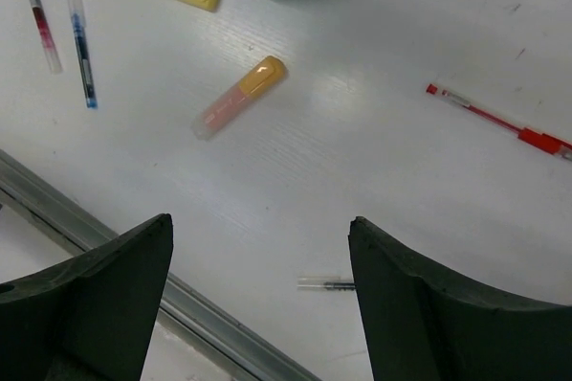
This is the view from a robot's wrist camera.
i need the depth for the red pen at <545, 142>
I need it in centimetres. 30.3
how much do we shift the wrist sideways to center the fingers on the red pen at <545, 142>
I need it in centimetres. right 22.7
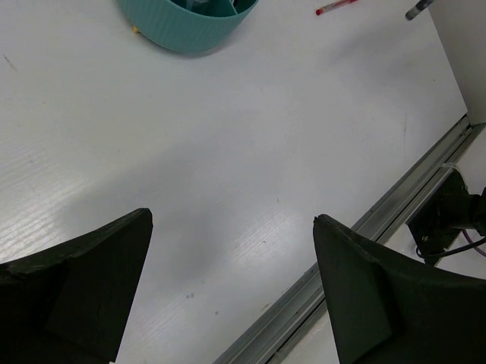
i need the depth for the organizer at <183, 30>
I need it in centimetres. 29.3
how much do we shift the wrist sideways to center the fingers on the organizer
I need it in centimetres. left 5.5
